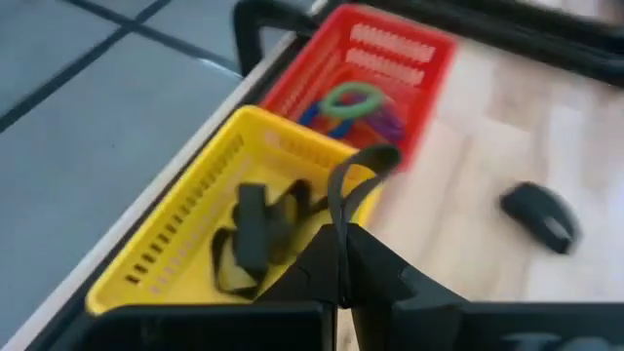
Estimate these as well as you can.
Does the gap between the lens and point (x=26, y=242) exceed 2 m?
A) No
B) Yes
A
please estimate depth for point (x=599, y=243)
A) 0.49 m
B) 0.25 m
B
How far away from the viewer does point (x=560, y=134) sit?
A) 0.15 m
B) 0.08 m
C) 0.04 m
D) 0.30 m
D
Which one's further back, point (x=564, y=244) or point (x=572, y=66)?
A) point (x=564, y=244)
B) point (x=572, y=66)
B
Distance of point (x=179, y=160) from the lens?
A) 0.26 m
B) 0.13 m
A
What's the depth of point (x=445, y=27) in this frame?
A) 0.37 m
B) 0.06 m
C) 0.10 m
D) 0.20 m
A
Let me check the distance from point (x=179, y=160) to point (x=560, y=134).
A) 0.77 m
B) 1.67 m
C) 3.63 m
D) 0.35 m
D
